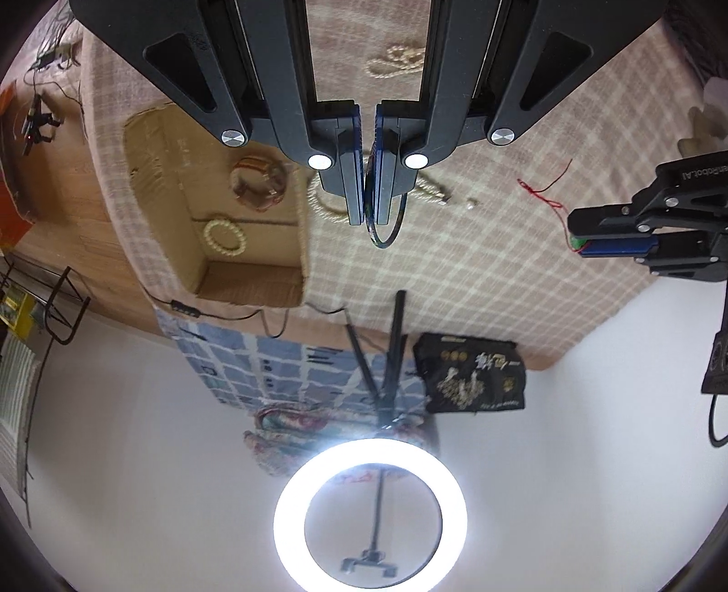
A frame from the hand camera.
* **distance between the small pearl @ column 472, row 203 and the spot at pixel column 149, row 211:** 347 mm.
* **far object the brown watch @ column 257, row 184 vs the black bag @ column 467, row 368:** The black bag.
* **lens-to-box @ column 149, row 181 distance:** 207 mm.
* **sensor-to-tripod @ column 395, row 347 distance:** 405 mm.
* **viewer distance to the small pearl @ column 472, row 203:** 279 mm.
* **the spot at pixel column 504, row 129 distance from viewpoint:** 61 mm.
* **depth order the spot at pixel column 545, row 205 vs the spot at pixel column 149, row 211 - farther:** The spot at pixel column 545, row 205.
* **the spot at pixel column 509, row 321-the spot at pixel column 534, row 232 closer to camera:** The spot at pixel column 534, row 232.
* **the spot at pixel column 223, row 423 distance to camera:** 1259 mm.
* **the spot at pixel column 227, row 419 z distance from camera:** 1281 mm.
